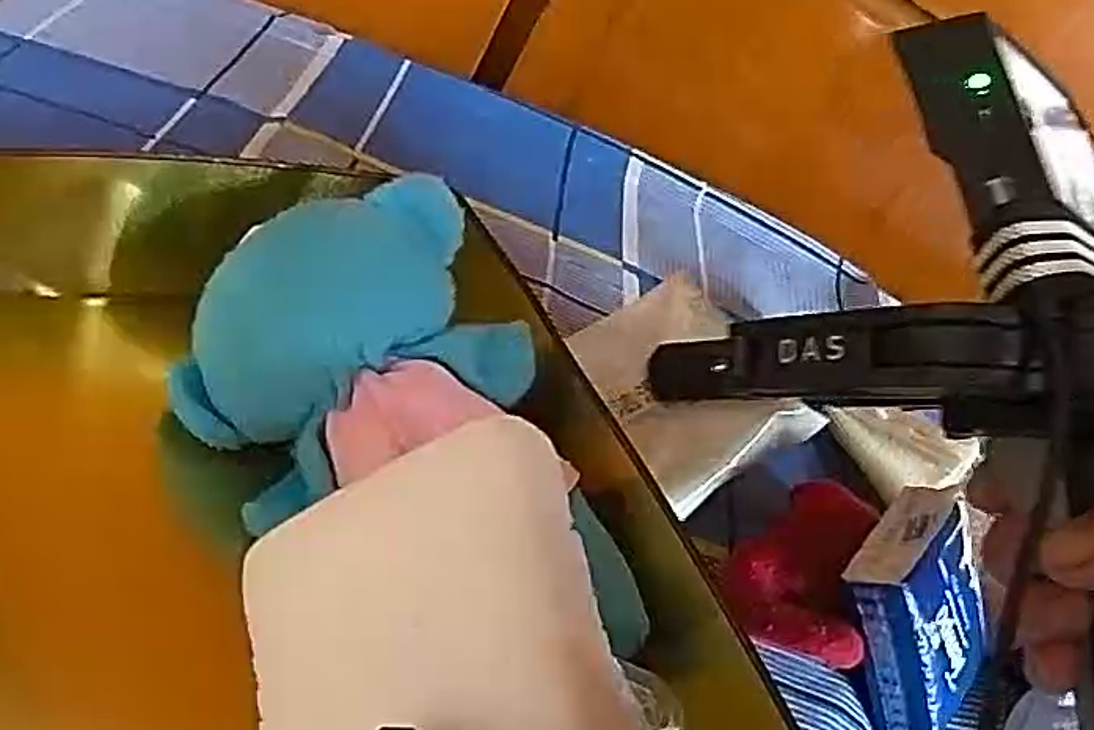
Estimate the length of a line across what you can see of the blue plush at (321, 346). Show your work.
Real size ≈ 8.3 cm
Edge pixels: (180, 419), (451, 280)
Size in the image = √((451 − 180)² + (419 − 280)²) = 305 px
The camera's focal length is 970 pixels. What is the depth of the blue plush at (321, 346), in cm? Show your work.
Distance = focal length × real size / size in the image = 970 × 8.3 / 305 = 26.4 cm
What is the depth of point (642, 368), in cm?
30.4
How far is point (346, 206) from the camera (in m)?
0.248
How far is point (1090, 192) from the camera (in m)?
0.206
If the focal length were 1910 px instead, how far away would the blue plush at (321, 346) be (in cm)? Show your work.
Distance = focal length × real size / size in the image = 1910 × 8.3 / 305 = 52.0 cm
